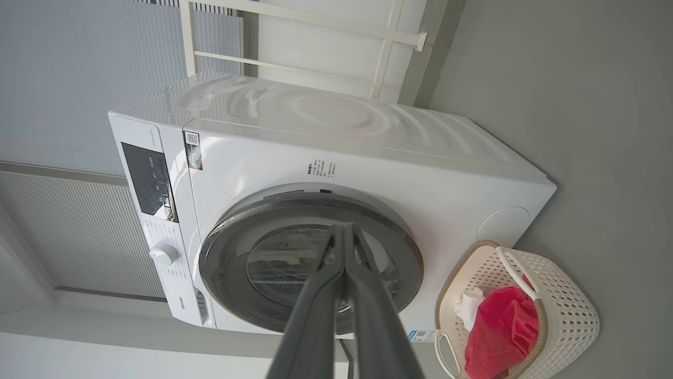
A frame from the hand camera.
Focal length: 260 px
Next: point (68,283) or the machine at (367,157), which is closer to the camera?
The machine at (367,157)
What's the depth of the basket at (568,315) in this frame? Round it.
Approx. 0.4 metres
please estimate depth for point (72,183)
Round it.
Approx. 1.6 metres
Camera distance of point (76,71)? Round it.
Approx. 1.3 metres
